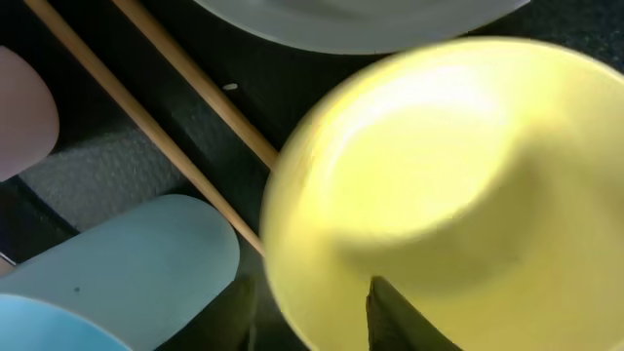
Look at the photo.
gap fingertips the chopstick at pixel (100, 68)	131 millimetres
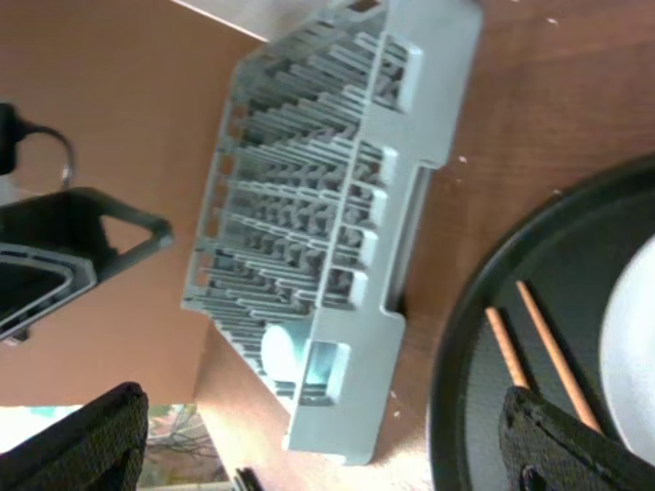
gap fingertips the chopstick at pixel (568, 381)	267 millimetres
